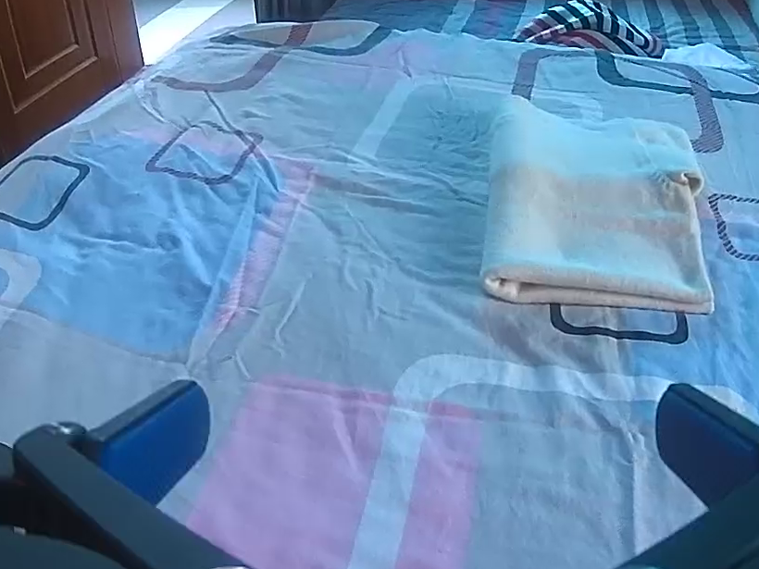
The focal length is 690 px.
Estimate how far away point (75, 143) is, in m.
0.682
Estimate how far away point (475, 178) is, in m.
0.658
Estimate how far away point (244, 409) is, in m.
0.422
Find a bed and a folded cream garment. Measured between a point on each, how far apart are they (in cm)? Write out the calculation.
Bed: at (83, 191), depth ≈ 61.2 cm
Folded cream garment: at (597, 228), depth ≈ 55.6 cm
Offset in the image plane ≈ 47.8 cm
Depth offset = 61.2 - 55.6 = 5.6 cm
Straight-line distance = √(offset in the image plane² + depth offset²) = √(47.8² + 5.6²) = 48.1 cm
